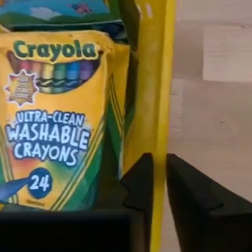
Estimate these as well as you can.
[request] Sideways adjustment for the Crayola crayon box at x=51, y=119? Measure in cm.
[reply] 4.9 cm left
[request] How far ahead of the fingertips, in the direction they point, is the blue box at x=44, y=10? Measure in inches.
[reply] 0.5 in
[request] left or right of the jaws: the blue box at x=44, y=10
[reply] left
